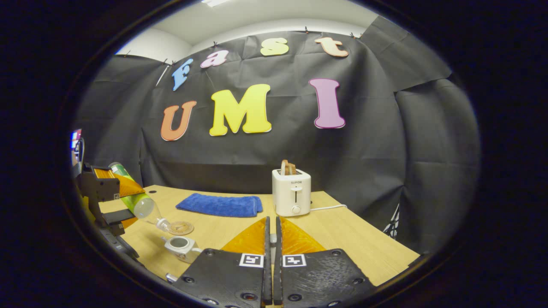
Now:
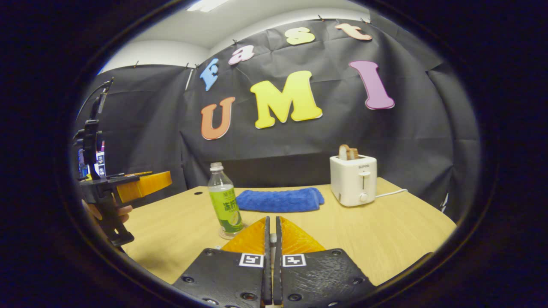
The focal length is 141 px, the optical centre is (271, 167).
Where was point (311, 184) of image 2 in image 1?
[254, 193]
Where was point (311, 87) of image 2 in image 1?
[266, 101]
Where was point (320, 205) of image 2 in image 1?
[258, 213]
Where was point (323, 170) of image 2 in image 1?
[266, 181]
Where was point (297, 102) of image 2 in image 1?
[250, 114]
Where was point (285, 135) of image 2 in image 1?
[235, 145]
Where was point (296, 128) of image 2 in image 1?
[245, 140]
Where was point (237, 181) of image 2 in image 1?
[188, 183]
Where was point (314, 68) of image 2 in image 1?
[275, 82]
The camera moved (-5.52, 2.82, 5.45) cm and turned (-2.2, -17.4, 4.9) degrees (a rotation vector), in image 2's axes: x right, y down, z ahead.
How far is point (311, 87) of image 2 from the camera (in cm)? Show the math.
Match in image 1: (266, 101)
Lens distortion: too large to triangulate
Depth ≈ 59.4 cm
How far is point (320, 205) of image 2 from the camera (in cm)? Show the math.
Match in image 1: (258, 213)
Lens distortion: too large to triangulate
Depth ≈ 45.5 cm
